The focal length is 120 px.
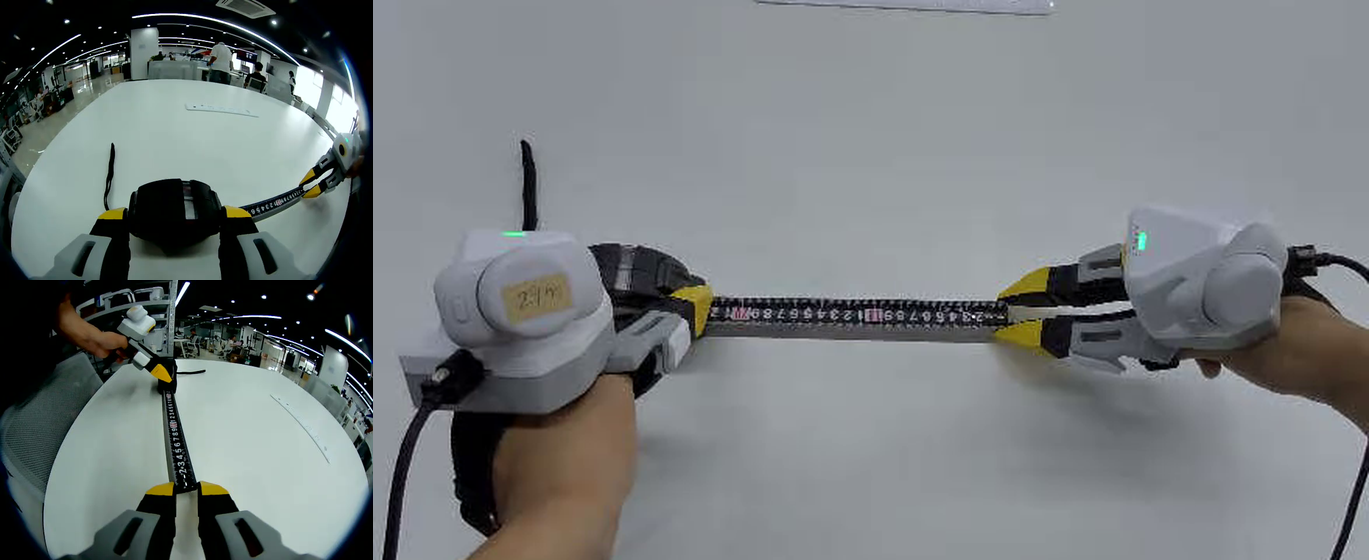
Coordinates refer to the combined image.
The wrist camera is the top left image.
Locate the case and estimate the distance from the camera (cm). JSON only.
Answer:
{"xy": [174, 210], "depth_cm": 7.1}

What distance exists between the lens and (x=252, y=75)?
2363 millimetres

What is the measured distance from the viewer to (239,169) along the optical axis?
0.211 m

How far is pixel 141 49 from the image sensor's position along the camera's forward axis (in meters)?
3.561

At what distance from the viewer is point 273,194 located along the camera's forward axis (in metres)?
0.166

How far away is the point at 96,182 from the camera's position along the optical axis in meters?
0.169

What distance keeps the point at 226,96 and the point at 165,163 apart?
0.529 metres

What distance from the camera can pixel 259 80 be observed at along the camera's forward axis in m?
2.229

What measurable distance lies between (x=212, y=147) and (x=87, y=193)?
0.831 ft

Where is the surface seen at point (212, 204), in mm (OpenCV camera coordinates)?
(25, 43, 86)

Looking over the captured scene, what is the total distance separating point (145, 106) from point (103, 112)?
15.3 centimetres

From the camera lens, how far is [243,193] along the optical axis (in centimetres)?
17.2

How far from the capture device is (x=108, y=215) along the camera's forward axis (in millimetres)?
73

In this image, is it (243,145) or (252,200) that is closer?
(252,200)

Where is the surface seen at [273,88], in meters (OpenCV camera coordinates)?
(1.145, -0.737, 1.057)

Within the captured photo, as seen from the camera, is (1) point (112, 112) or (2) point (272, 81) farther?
(2) point (272, 81)

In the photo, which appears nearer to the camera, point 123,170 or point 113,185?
point 113,185

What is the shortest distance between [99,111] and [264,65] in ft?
22.518
